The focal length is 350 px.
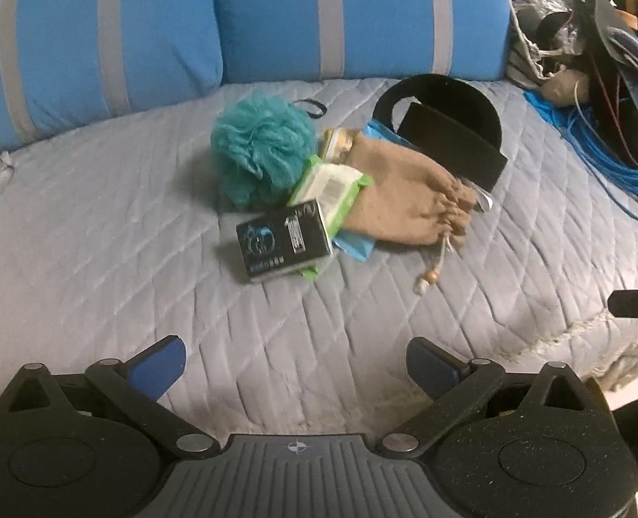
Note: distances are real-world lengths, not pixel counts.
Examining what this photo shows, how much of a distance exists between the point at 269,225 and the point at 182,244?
0.352 feet

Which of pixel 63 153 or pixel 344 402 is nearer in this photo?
pixel 344 402

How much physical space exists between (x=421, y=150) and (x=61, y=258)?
1.353ft

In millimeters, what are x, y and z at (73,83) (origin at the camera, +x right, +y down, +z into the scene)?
(-426, -314, 440)

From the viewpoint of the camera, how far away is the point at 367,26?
0.517 metres

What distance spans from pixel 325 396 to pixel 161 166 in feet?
1.176

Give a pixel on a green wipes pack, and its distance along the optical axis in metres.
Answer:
(332, 187), 0.308 metres

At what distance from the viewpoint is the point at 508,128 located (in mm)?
496

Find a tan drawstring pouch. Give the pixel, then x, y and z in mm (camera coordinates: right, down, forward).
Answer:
(412, 201), at (89, -54, 318)

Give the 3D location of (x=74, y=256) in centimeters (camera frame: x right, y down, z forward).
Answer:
(-27.5, -0.3, 32.2)

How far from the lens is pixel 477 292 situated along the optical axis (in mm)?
302

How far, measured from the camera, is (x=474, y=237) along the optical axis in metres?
0.344

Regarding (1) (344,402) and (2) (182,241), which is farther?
(2) (182,241)

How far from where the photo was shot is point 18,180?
43.0 centimetres

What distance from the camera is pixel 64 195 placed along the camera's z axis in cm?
39.5

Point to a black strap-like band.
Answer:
(449, 135)

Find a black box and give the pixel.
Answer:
(283, 240)

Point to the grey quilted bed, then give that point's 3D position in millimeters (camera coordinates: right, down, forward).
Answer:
(89,247), at (-258, -13, 330)

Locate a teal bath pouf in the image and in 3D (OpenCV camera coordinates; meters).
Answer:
(262, 149), at (-0.050, -0.099, 0.300)

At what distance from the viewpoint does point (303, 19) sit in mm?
497

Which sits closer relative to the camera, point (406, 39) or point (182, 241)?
point (182, 241)

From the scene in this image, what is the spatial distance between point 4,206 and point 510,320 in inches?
28.04

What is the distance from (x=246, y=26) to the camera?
1.632 ft
